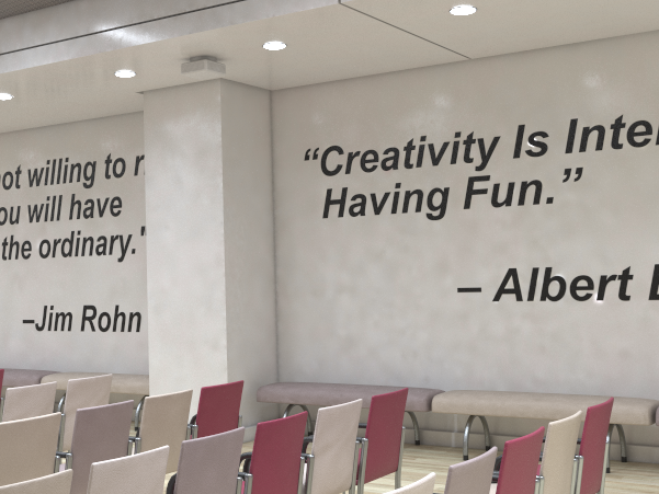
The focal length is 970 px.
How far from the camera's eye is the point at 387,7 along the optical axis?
275 inches

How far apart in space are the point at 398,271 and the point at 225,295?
166 centimetres

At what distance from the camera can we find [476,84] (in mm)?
8867

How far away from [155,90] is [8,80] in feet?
4.81

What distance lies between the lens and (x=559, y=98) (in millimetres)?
8466

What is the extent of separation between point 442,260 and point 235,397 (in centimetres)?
314

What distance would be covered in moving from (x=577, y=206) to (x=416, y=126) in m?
1.71

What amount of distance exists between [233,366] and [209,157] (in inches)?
80.0

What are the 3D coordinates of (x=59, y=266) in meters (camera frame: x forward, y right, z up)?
(11.64, -3.27, -0.24)

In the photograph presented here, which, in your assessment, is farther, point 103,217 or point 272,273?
point 103,217

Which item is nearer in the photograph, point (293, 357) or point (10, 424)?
point (10, 424)

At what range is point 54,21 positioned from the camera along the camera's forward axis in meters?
8.34

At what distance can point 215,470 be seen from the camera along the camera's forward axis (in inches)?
172

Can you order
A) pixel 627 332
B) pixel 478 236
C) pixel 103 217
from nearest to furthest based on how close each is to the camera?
1. pixel 627 332
2. pixel 478 236
3. pixel 103 217

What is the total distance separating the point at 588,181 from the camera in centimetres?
833

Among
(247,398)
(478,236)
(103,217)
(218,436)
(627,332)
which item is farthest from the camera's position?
(103,217)

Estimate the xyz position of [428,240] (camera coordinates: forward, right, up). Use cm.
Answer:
(910, 92, 6)

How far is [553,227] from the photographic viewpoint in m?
8.49

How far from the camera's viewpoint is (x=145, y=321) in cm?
1091

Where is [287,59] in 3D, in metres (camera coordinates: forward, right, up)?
(8.57, -0.37, 1.66)

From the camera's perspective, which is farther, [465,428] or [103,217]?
[103,217]

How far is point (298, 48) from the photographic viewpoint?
26.8 feet

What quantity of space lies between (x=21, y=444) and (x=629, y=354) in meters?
5.16
